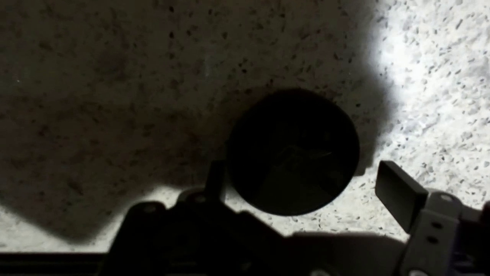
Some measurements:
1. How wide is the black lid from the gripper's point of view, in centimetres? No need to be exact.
7 cm.
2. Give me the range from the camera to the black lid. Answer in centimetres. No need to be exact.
16 cm.
